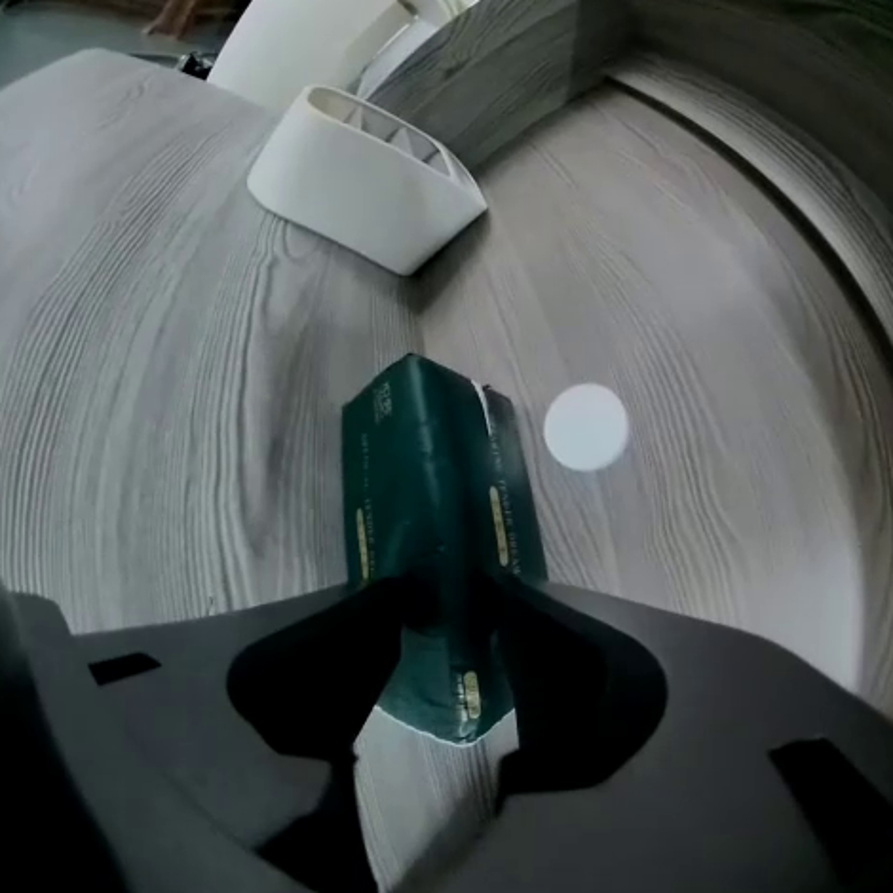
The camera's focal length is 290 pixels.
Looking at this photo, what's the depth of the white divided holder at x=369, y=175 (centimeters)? approximately 16.0 cm
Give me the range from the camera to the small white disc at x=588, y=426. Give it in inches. approximately 5.8 in
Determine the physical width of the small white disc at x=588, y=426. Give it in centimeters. approximately 4.8 cm
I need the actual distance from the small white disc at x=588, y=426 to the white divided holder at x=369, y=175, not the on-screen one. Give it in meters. approximately 0.225 m
